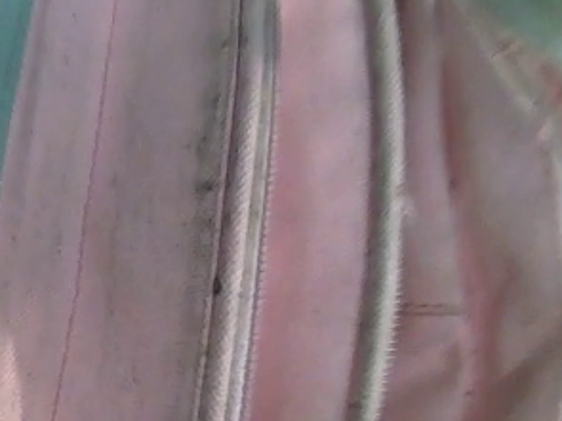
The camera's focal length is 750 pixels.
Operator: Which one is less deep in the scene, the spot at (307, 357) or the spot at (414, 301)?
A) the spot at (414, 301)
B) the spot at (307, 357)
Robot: B
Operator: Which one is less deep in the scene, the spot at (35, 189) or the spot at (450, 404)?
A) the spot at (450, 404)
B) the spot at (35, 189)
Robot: B
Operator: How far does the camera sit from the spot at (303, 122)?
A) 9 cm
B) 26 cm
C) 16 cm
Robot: C
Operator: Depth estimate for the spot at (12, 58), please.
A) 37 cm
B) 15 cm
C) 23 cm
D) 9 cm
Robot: B
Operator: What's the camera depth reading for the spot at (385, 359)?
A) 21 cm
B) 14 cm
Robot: B
